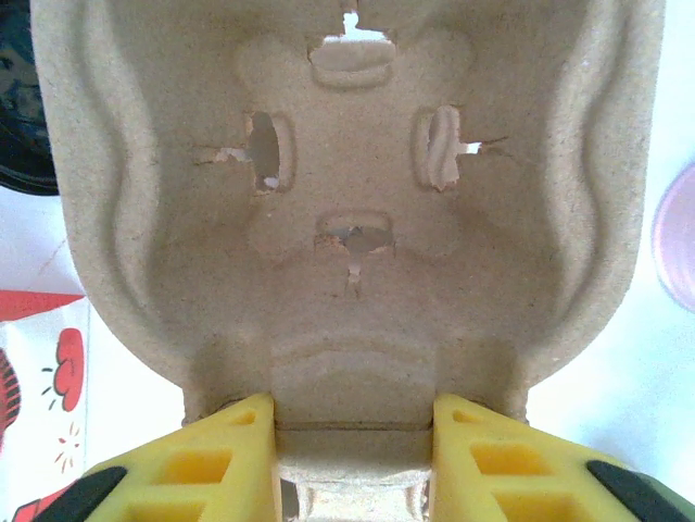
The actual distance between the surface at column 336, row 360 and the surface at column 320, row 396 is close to 8 millimetres.
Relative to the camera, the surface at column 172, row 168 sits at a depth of 87 millimetres.
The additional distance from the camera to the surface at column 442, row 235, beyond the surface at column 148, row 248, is 29 millimetres.
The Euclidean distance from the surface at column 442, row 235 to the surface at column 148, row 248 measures 71 millimetres.
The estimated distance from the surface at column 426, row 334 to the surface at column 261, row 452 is 39 millimetres.
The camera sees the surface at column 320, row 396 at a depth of 86 millimetres.
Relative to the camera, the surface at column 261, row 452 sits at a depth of 73 millimetres.
